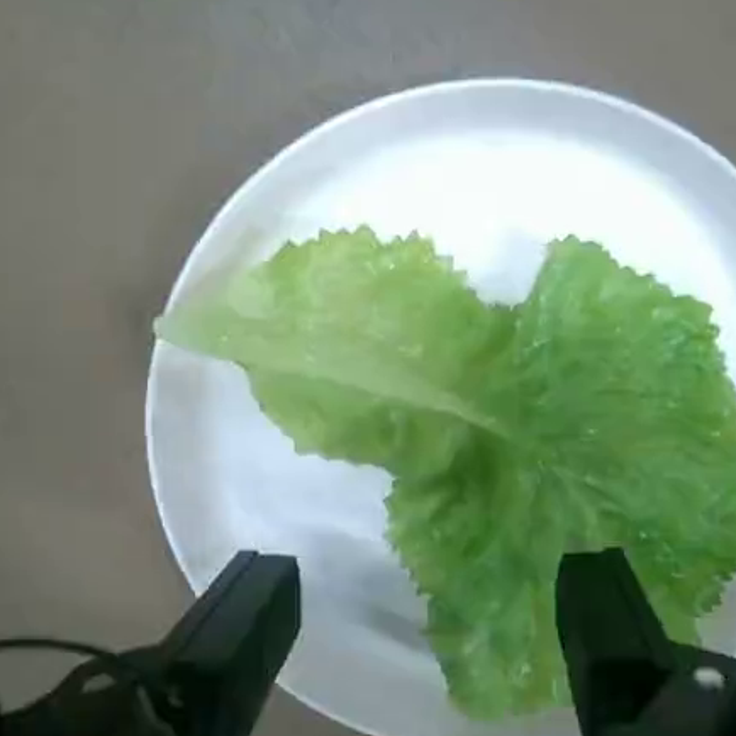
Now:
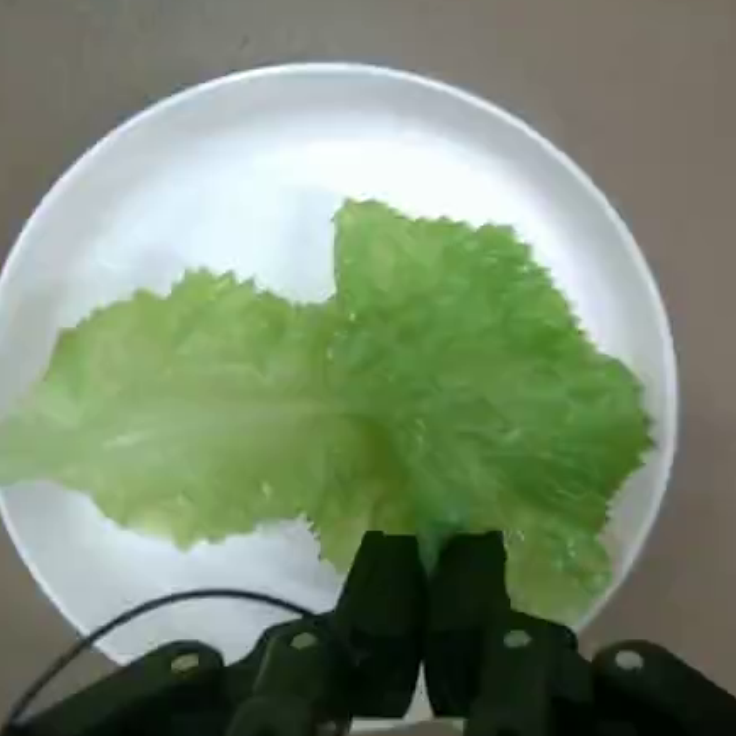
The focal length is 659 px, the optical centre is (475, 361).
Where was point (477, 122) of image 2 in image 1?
[638, 130]
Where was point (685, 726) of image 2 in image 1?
on the gripper
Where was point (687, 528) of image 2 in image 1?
out of view
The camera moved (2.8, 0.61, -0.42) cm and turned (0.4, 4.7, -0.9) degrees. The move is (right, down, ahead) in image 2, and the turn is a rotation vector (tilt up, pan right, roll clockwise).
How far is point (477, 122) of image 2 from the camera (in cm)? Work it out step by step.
Match in image 1: (638, 130)
Lens distortion: small
Without the rotation = (638, 130) rotated by (-0.4, -4.7, 0.9) degrees = (585, 141)
Parallax in x = 585 - 477 = 108 px
Pixels from centre = 585 - 475 = 110 px
Depth = (focal length * move right - pixels from centre * move ahead) / parallax = (659 * 2.8 - 110 * (-0.42)) / 108 = (1845.2 - (-46.2)) / 108 = 1891.4 / 108 = 17.5 cm
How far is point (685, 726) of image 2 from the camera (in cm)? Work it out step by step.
Match in image 1: it moves with the camera, so can't triangulate
Estimated depth: about 8.6 cm
